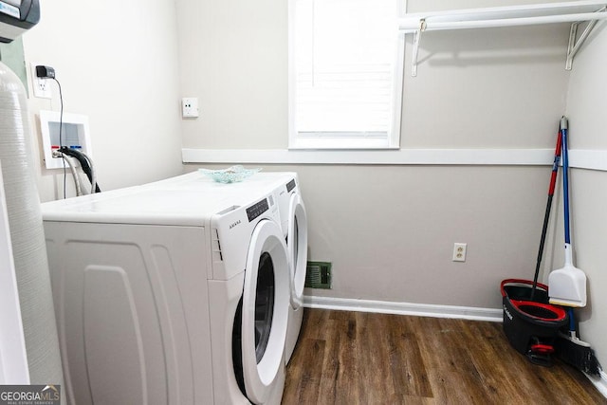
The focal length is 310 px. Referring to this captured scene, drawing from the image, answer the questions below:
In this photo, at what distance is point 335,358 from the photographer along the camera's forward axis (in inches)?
60.2

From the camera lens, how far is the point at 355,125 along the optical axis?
73.5 inches

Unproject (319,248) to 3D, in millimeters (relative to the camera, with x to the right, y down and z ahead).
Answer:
(101, 293, 1984)

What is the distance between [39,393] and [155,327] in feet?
0.88

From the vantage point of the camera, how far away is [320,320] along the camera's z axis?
1881 millimetres

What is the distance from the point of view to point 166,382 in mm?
806

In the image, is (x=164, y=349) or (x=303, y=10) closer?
(x=164, y=349)

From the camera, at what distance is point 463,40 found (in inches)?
65.6

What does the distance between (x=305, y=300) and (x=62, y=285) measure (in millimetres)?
1461

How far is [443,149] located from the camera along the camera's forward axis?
5.82 ft

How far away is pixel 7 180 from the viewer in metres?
0.47

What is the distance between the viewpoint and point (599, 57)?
1422 mm

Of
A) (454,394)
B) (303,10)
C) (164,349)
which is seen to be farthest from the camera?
(303,10)

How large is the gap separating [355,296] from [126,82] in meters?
1.75

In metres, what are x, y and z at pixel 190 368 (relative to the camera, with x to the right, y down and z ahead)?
(-0.29, 0.42, 0.79)

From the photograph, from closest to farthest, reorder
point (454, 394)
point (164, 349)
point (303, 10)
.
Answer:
point (164, 349)
point (454, 394)
point (303, 10)

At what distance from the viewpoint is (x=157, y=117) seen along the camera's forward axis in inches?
67.9

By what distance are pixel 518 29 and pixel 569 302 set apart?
1398 mm

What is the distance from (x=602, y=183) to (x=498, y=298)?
84 centimetres

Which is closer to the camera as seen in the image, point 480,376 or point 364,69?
point 480,376

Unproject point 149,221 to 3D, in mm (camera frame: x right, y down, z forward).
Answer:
(-367, 45, 735)

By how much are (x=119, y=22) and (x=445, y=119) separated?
1.72 metres
